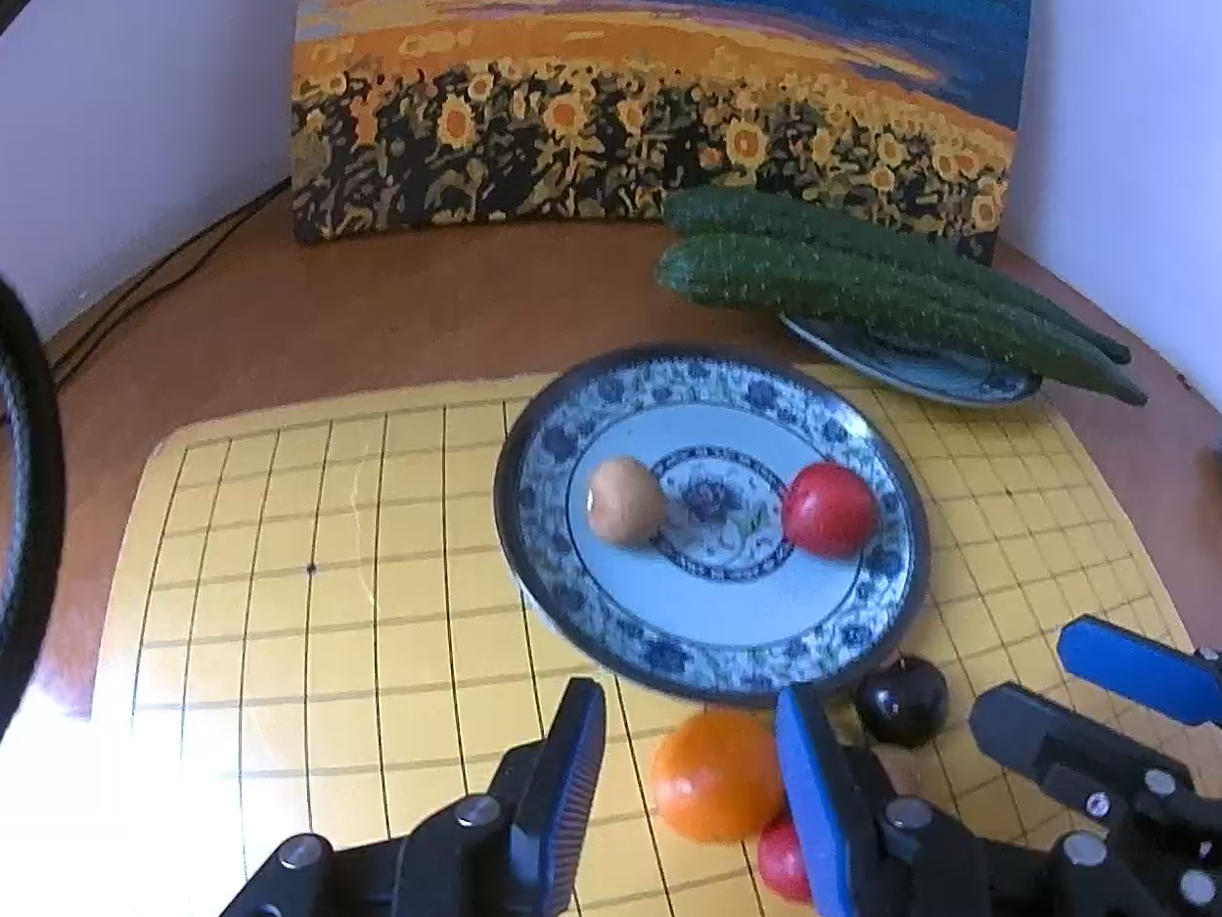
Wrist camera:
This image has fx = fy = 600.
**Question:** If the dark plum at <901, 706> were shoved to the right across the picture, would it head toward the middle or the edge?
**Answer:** the edge

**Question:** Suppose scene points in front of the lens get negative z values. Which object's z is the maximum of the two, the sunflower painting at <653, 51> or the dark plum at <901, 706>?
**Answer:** the dark plum

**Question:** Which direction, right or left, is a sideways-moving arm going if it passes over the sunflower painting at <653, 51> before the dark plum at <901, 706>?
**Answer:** right

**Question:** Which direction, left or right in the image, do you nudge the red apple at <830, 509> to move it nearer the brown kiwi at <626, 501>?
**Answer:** left

